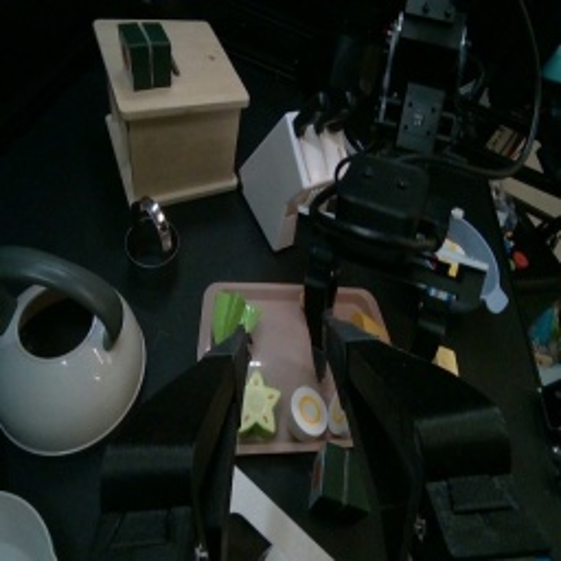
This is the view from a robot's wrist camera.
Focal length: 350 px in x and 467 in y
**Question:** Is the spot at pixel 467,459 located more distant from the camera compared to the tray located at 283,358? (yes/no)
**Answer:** No

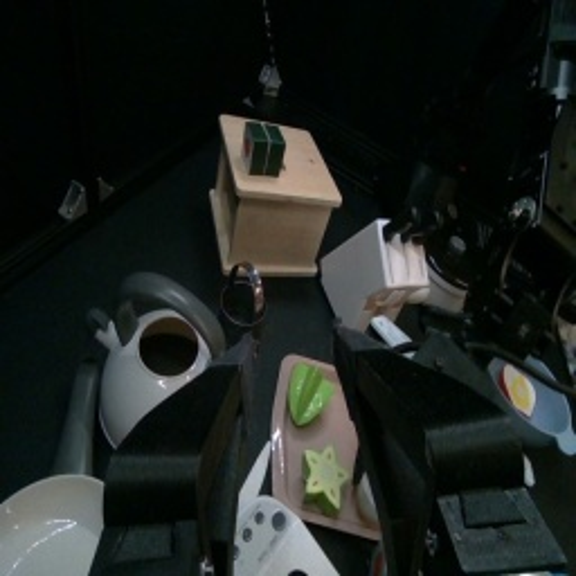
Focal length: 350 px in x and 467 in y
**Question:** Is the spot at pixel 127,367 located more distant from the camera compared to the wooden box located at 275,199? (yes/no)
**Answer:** No

